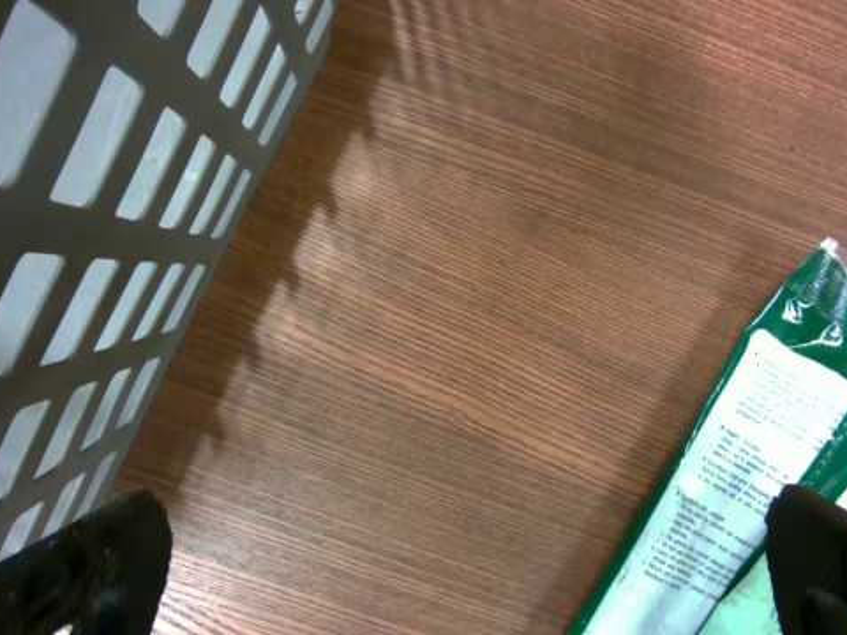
What's the sideways direction that gets the gripper in line with the grey basket at (101, 108)?
(A) right
(B) left
B
Would a 6 cm advance along the gripper axis move the fingertips beyond the level of the grey basket at (101, 108)?
(A) No
(B) Yes
B
Considering only up and down in the image, which one takes the gripper away from the grey basket at (101, 108)?
(A) down
(B) up
A
